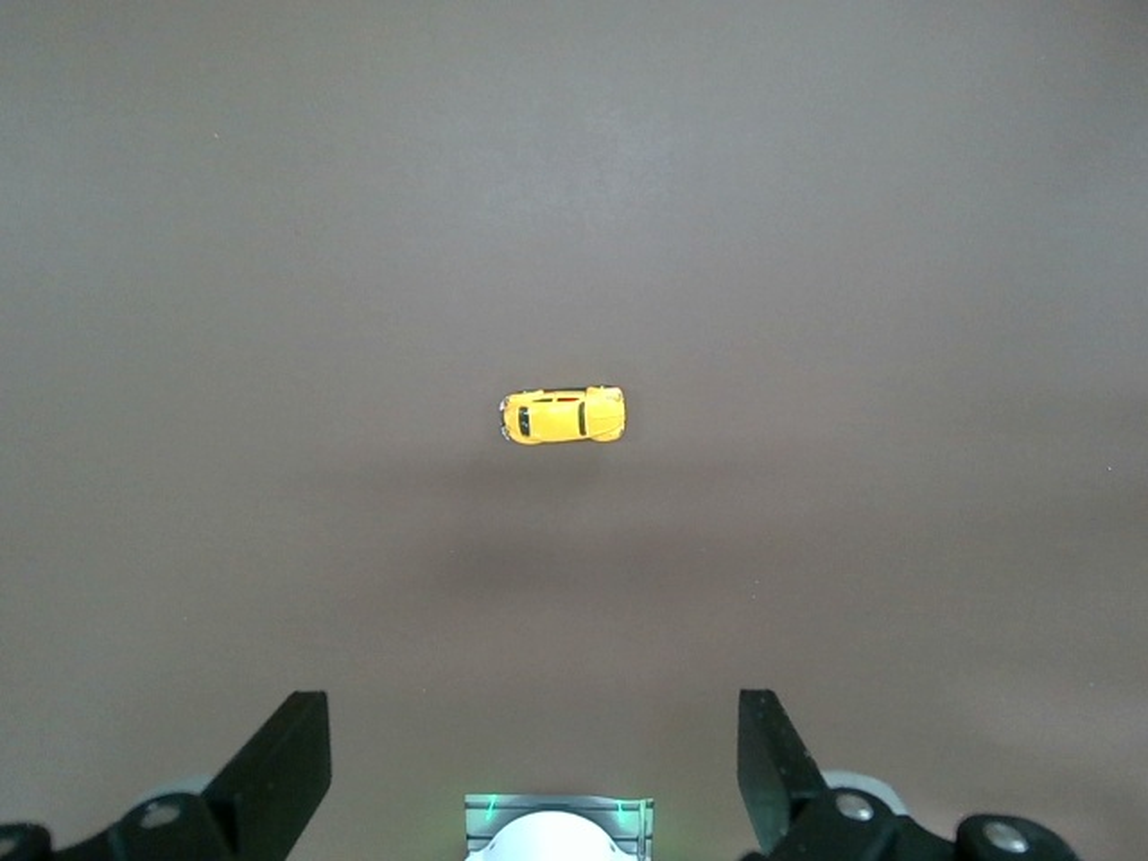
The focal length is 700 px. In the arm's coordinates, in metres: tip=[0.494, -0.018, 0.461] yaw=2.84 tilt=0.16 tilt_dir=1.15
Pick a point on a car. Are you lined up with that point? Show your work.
Car: pixel (564, 418)
Going straight down, the gripper lands at: (577, 377)
Error right in the image ~ -0.012 m
Error up in the image ~ -0.030 m
Image right, in the arm's axes = (cos(yaw), sin(yaw)) = (cos(2.84), sin(2.84)) = (-0.955, 0.297)
Image up, in the arm's axes = (-sin(yaw), cos(yaw)) = (-0.297, -0.955)
Move = error right * image right + error up * image up = -0.012 * (-0.955, 0.297) + (-0.030) * (-0.297, -0.955) = (0.020, 0.025) m
Target = tip + move = (0.494, -0.018) + (0.020, 0.025) = (0.514, 0.007) m
Distance to move = sqrt(0.020**2 + 0.025**2) = 0.032 m
Lined up (within 0.02 m)? 0.032 >= 0.02, so no
